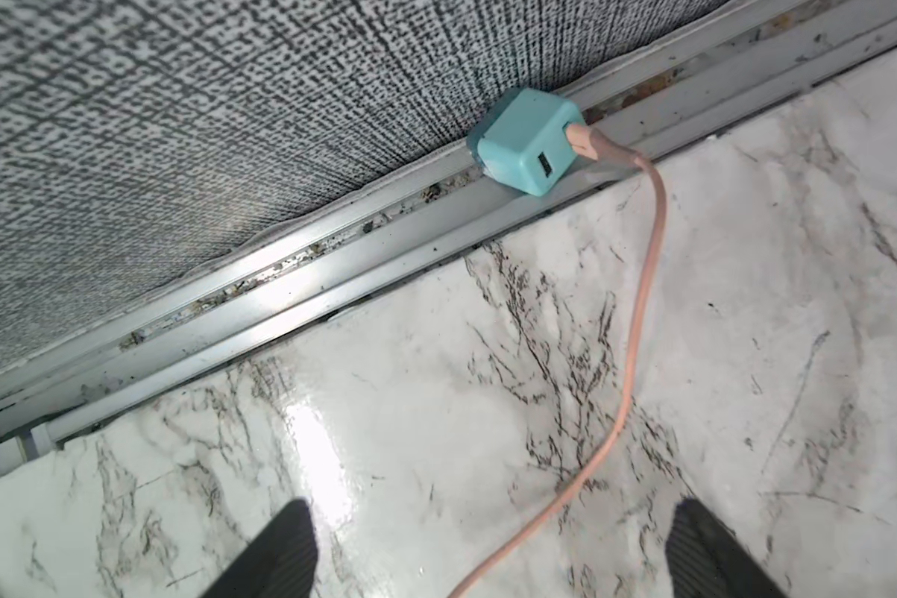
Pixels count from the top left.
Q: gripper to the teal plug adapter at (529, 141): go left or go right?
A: right
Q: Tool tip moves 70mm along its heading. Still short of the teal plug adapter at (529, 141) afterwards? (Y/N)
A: Y.
